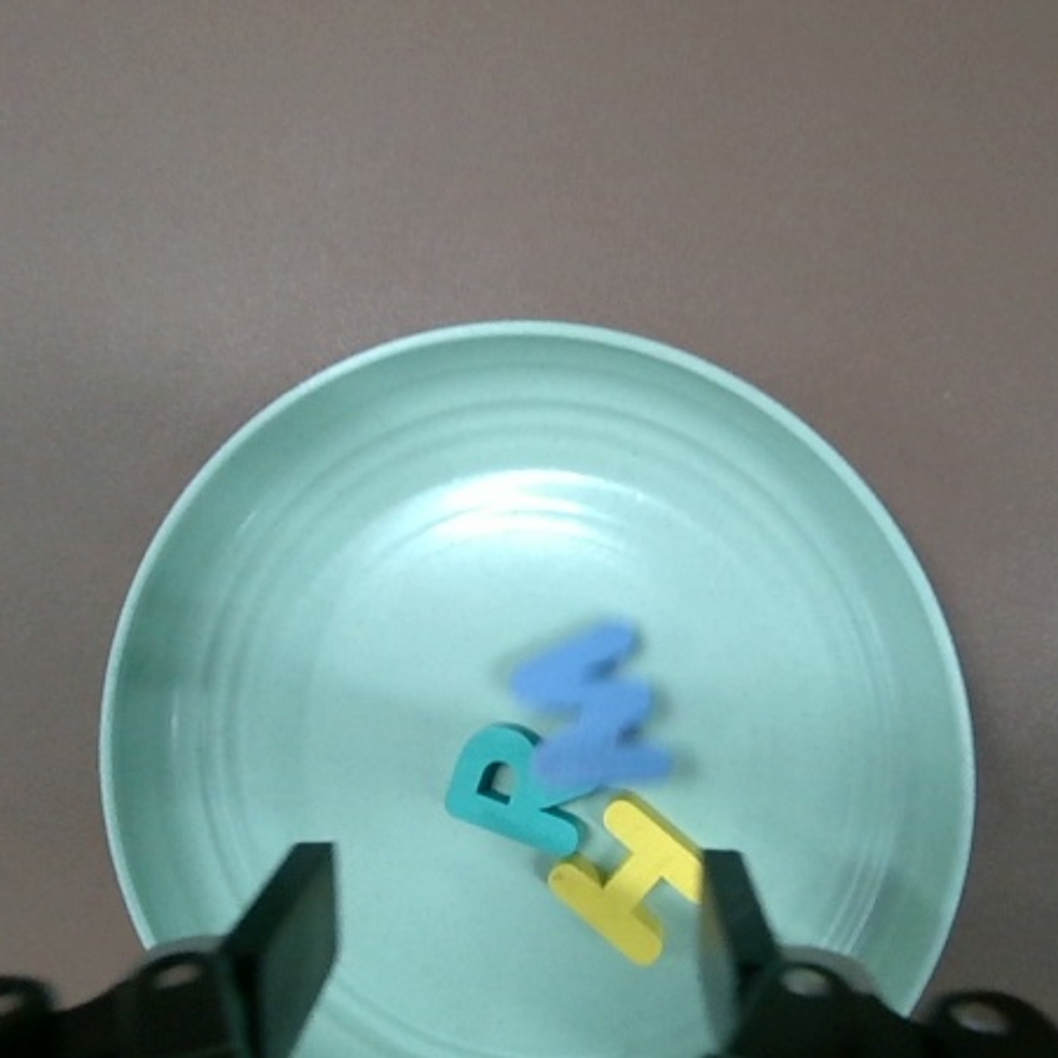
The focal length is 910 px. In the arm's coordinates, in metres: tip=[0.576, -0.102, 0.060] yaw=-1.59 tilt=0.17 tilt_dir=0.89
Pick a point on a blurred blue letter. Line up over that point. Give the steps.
Blurred blue letter: pixel (591, 701)
Going straight down, the gripper lands at: (559, 837)
Gap right in the picture ≈ 0.007 m
Gap up in the picture ≈ 0.032 m
Picture right, in the arm's axes = (cos(yaw), sin(yaw)) = (cos(-1.59), sin(-1.59)) = (-0.019, -1.000)
Picture up, in the arm's axes = (-sin(yaw), cos(yaw)) = (1.000, -0.019)
Move = gap right × picture right + gap up × picture up = 0.007 × (-0.019, -1.000) + 0.032 × (1.000, -0.019) = (0.032, -0.008) m
Target = tip + move = (0.576, -0.102) + (0.032, -0.008) = (0.608, -0.110) m
Length of the move = √(0.032² + (-0.008)²) = 0.033 m
Lined up already (within 0.02 m)? 0.033 ≥ 0.02, so no
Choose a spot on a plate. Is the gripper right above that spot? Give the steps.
Plate: pixel (286, 607)
Going straight down, the gripper lands at: (559, 837)
Gap right in the picture ≈ -0.070 m
Gap up in the picture ≈ 0.056 m
Picture right, in the arm's axes = (cos(yaw), sin(yaw)) = (cos(-1.59), sin(-1.59)) = (-0.019, -1.000)
Picture up, in the arm's axes = (-sin(yaw), cos(yaw)) = (1.000, -0.019)
Move = gap right × picture right + gap up × picture up = -0.070 × (-0.019, -1.000) + 0.056 × (1.000, -0.019) = (0.057, 0.069) m
Target = tip + move = (0.576, -0.102) + (0.057, 0.069) = (0.633, -0.033) m
Length of the move = √(0.057² + 0.069²) = 0.089 m
Lined up (within 0.02 m)? 0.089 ≥ 0.02, so no
